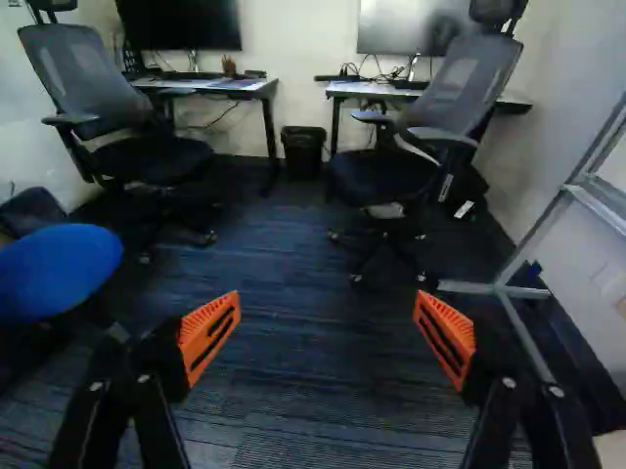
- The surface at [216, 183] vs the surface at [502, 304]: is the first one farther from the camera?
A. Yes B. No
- A
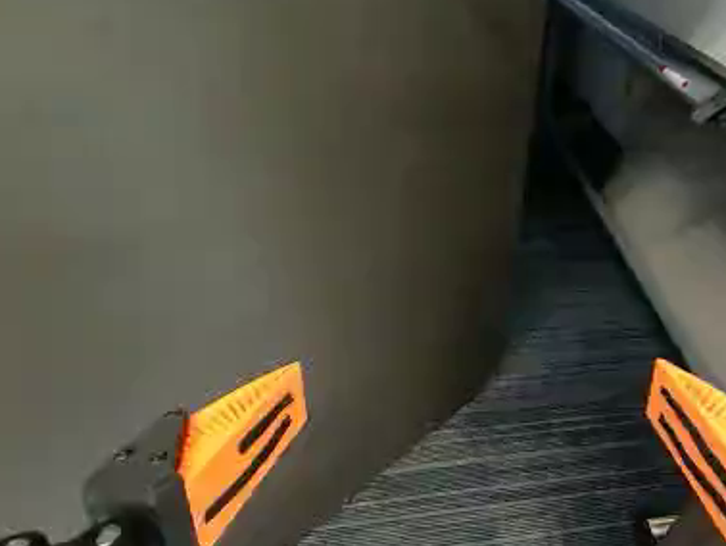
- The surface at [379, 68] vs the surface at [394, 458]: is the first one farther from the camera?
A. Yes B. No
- B
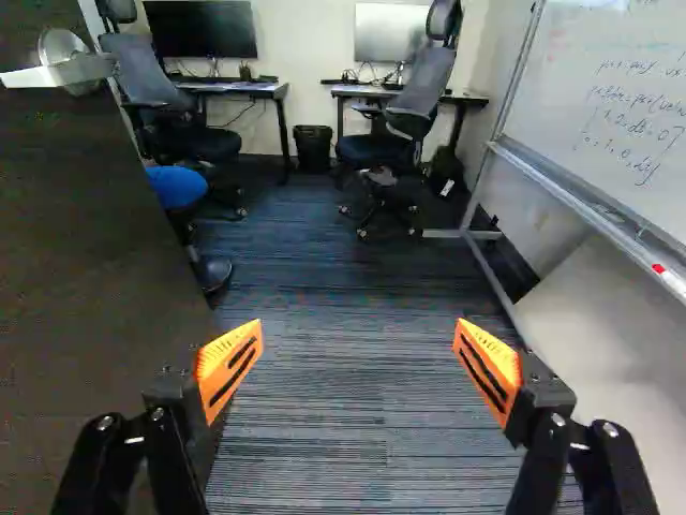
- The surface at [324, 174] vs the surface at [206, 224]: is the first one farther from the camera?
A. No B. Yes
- B
